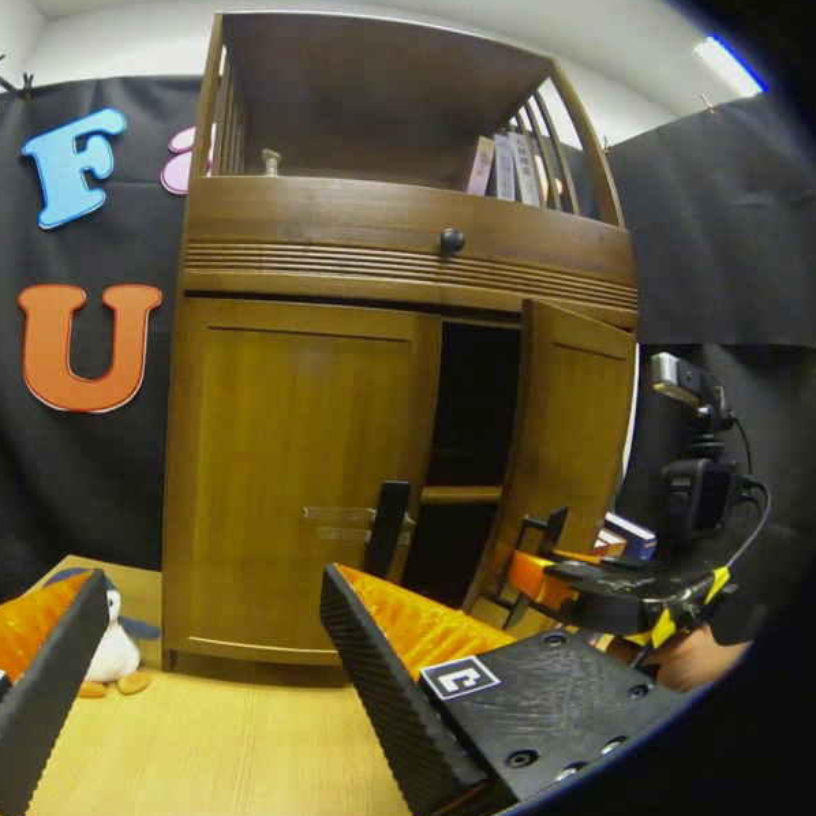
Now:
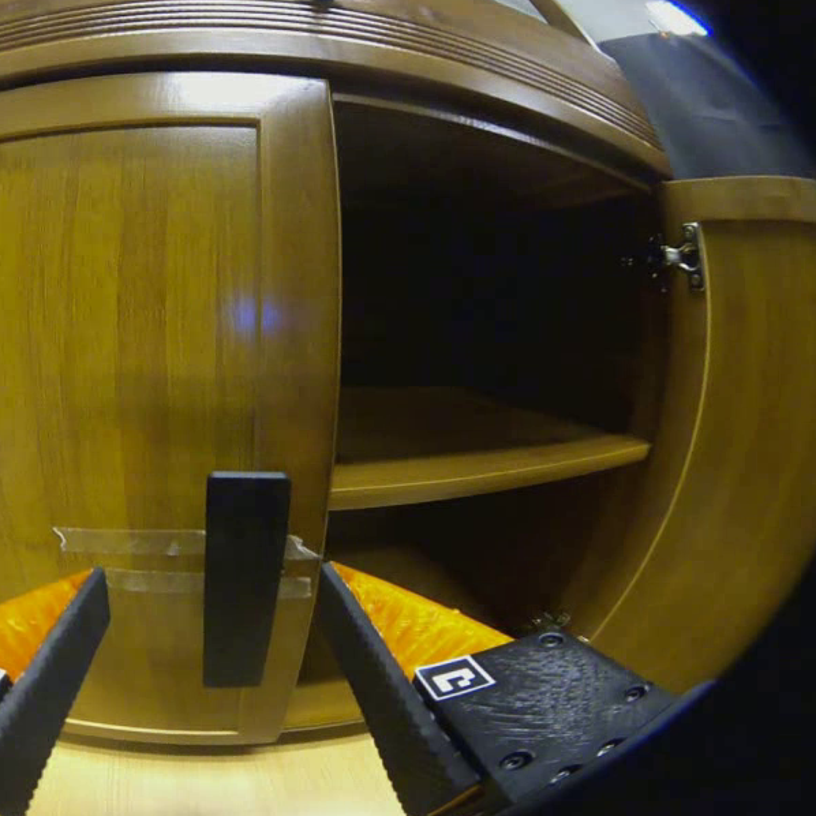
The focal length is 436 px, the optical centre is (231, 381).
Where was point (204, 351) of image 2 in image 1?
[381, 436]
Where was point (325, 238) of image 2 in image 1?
[431, 393]
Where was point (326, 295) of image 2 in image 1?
[429, 416]
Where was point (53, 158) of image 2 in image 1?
[329, 351]
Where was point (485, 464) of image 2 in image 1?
[492, 492]
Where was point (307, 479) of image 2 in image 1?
[413, 490]
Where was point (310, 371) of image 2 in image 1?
[419, 446]
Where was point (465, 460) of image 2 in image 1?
[484, 490]
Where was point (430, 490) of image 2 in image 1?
[464, 500]
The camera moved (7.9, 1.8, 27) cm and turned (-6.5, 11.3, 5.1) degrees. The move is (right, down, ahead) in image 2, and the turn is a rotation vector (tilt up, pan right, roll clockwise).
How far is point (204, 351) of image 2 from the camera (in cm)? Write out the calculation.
In image 1: (381, 436)
Lens distortion: too large to triangulate
Depth ≈ 16.9 cm
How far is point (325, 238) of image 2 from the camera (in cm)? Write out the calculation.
In image 1: (431, 393)
Lens distortion: too large to triangulate
Depth ≈ 16.5 cm
